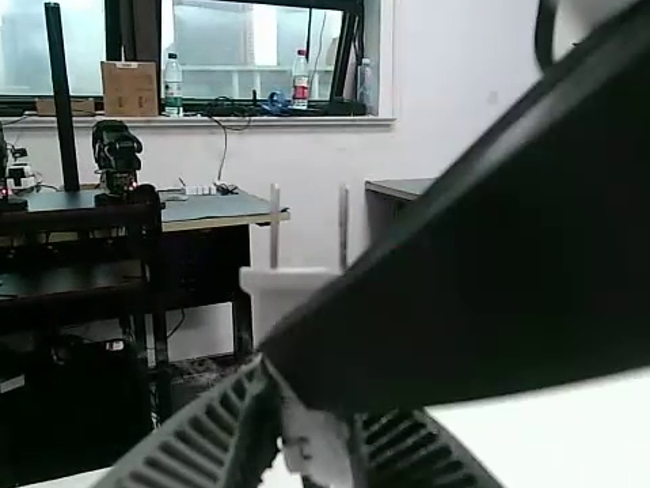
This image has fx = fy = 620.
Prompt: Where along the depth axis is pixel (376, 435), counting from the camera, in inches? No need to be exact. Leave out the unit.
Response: 4

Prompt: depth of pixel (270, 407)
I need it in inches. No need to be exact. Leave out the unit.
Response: 5

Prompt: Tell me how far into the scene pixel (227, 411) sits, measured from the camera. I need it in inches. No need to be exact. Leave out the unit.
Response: 4

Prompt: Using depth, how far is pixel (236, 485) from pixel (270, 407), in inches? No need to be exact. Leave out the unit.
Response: 1

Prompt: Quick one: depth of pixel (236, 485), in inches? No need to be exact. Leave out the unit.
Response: 4

